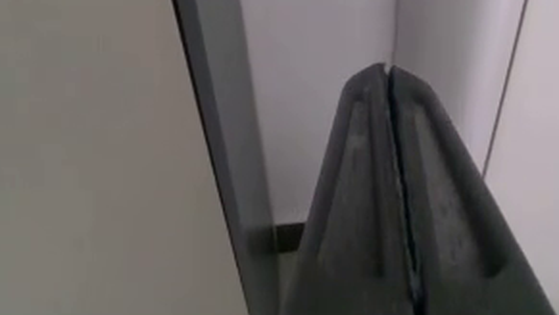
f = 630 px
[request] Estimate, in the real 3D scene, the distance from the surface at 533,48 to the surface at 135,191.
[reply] About 12.1 in, straight-line.
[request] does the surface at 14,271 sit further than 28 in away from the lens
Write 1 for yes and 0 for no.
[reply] 0
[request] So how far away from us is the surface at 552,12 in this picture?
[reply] 14.9 in or so.
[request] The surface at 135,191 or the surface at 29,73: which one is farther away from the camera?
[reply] The farther one is the surface at 135,191.
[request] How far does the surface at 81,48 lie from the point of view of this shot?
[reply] Depth: 15.1 in.
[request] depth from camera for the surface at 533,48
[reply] About 15.7 in from the camera.
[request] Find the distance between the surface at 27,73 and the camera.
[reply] 15.7 in from the camera.
